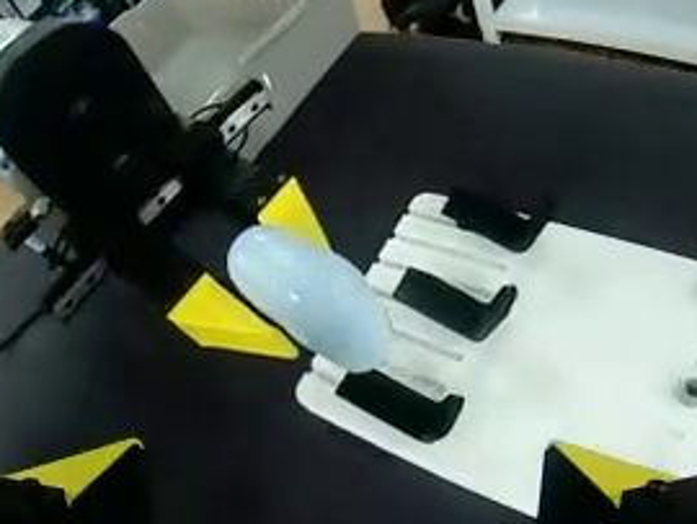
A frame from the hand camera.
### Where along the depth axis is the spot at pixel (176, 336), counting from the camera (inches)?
14.5

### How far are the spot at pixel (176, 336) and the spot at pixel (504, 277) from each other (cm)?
22.3

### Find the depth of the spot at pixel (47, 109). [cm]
18.3

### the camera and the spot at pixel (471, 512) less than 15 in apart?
yes

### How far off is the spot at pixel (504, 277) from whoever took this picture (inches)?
11.8

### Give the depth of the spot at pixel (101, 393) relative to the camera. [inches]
14.2

